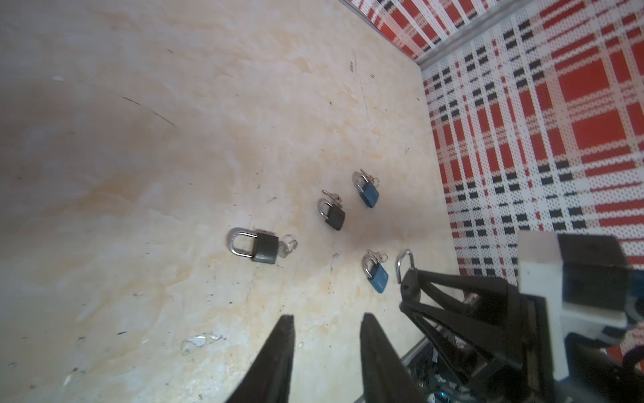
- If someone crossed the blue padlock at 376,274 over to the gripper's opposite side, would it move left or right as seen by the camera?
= left
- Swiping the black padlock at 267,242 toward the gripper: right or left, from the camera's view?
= right
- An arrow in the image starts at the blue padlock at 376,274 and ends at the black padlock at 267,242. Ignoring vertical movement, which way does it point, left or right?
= left
